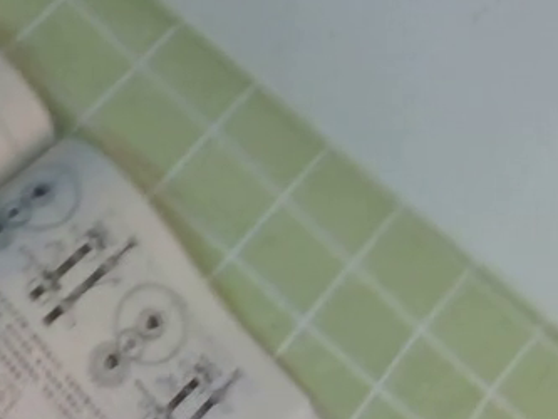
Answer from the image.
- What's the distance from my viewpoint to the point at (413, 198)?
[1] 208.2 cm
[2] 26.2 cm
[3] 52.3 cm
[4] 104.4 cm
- 3
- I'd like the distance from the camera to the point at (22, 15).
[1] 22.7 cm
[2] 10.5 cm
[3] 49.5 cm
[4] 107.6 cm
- 3
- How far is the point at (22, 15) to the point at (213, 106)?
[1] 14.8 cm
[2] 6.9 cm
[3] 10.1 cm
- 3
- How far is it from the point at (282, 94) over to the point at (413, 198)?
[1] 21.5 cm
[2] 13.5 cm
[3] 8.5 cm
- 3
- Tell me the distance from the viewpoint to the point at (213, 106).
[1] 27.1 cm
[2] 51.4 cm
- 2
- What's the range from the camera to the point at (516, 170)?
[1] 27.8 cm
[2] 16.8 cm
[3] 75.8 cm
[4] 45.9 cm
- 4
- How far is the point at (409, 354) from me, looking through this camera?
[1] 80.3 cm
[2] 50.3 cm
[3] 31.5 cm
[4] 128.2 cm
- 2
